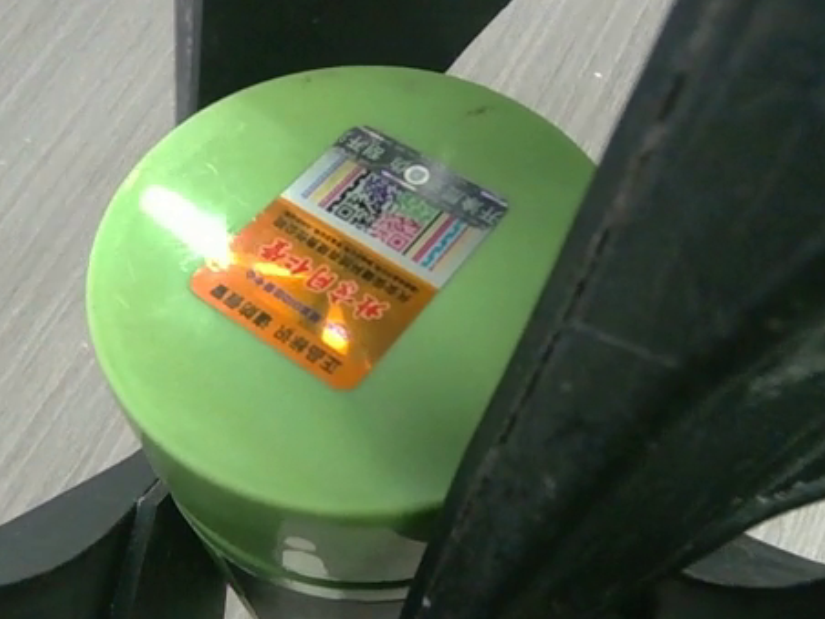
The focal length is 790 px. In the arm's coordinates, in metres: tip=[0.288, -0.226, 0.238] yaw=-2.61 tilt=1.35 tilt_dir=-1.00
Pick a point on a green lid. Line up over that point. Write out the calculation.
Green lid: at (303, 466)
Going straight down, the gripper lands at: (369, 414)
Error right in the picture ≈ 0.013 m, ignoring height (the point only appears left of the landing spot because of the viewpoint)
Error up in the picture ≈ -0.035 m
Picture right, in the arm's axes = (cos(yaw), sin(yaw)) = (cos(-2.61), sin(-2.61)) = (-0.862, -0.507)
Picture up, in the arm's axes = (-sin(yaw), cos(yaw)) = (0.507, -0.862)
Move = error right × picture right + error up × picture up = 0.013 × (-0.862, -0.507) + (-0.035) × (0.507, -0.862) = (-0.029, 0.024) m
Goal = tip + move = (0.288, -0.226) + (-0.029, 0.024) = (0.259, -0.202) m
Distance to move = √((-0.029)² + 0.024²) = 0.038 m
Lined up already (within 0.02 m)? 0.038 ≥ 0.02, so no
